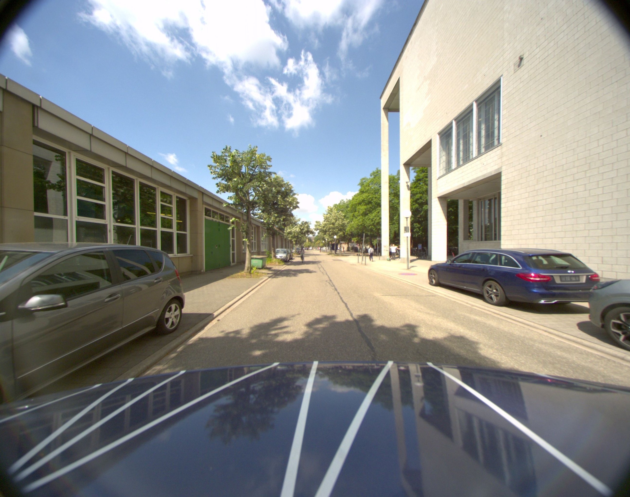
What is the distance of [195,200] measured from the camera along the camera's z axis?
12008 millimetres

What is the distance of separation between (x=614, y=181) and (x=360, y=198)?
2965cm

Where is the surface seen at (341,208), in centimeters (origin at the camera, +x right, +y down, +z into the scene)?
(804, -1381, 7143)

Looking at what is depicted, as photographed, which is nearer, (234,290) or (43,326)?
(43,326)

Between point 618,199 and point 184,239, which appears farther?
point 184,239

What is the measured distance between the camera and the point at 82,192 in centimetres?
783

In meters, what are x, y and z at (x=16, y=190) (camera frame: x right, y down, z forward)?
(-6.35, -1.29, 4.70)

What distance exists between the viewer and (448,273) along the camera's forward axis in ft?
24.6

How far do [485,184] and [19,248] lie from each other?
16498 millimetres

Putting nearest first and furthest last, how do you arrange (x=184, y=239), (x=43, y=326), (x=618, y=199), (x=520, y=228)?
(x=43, y=326) → (x=618, y=199) → (x=520, y=228) → (x=184, y=239)

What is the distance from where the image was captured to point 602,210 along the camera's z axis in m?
6.27

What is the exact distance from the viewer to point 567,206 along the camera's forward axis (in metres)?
7.12

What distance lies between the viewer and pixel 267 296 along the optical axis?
298 inches

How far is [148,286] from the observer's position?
349 centimetres

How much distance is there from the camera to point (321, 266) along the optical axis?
18.6 meters

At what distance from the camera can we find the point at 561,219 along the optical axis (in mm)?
7296

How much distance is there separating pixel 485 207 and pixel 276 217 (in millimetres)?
16184

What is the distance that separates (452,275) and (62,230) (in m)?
11.5

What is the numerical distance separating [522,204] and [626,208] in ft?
9.58

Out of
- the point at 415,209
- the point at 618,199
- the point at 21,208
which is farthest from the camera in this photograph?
the point at 415,209

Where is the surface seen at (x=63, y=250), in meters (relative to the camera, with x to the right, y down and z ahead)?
(-7.34, -0.01, 6.41)

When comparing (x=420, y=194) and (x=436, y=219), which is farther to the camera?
(x=420, y=194)

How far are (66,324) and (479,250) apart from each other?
1783 cm
